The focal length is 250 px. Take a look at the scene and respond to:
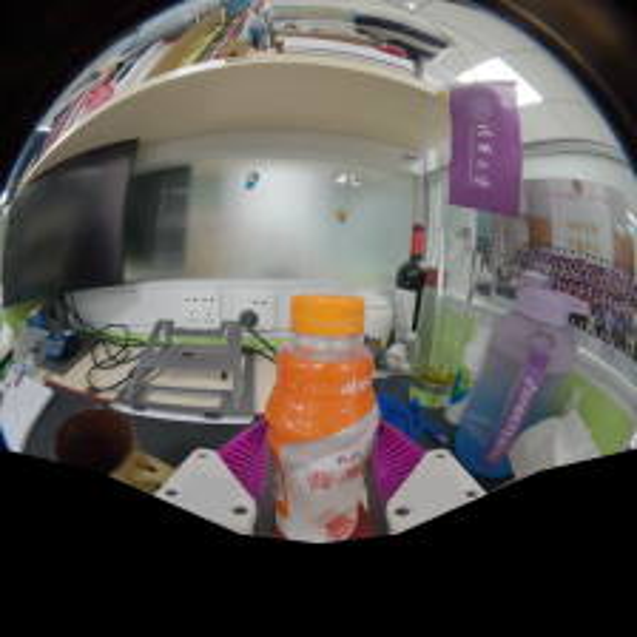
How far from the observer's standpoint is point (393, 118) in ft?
1.012

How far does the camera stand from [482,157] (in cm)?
19.6

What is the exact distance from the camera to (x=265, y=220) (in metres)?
0.473

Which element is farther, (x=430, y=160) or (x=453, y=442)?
(x=430, y=160)

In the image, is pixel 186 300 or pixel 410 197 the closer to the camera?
pixel 186 300

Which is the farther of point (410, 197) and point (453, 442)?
point (410, 197)

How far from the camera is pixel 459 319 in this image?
36.5 cm

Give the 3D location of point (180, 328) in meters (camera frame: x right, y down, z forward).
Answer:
(-0.260, 0.021, 0.411)

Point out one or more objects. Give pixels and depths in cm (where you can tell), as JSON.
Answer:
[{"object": "cluttered desk", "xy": [100, 399]}, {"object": "upright orange-capped bottle", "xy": [325, 416], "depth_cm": 9.6}]

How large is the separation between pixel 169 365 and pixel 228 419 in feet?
0.469

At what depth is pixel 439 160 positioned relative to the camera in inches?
17.60

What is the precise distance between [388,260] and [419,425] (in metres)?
0.375

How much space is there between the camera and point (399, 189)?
49.2 centimetres

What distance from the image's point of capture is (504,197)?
7.19 inches

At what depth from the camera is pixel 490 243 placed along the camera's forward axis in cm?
31.1

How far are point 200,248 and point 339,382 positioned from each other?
48.3 cm

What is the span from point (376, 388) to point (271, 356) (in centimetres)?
20.7

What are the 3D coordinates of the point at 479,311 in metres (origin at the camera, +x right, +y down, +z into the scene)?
(0.254, -0.009, 0.339)
